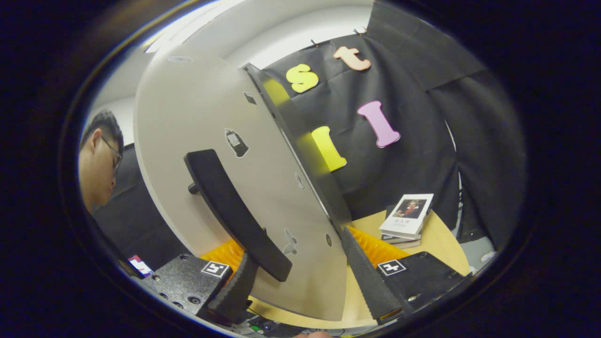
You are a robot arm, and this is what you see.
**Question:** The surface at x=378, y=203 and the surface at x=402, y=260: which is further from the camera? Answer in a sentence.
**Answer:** I'd go with the surface at x=378, y=203.

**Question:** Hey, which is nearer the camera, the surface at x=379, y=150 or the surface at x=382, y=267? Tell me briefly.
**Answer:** The surface at x=382, y=267.

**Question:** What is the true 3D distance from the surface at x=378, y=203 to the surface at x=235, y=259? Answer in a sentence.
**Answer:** I'd say 0.927 m.

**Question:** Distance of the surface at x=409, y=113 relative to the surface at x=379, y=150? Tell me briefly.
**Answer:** Roughly 0.360 m in a straight line.

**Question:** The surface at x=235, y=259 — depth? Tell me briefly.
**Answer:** About 0.084 m from the camera.

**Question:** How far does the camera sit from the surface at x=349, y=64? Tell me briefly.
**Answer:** Approximately 0.730 m.

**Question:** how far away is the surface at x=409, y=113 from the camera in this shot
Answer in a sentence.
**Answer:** It's 0.685 m away.

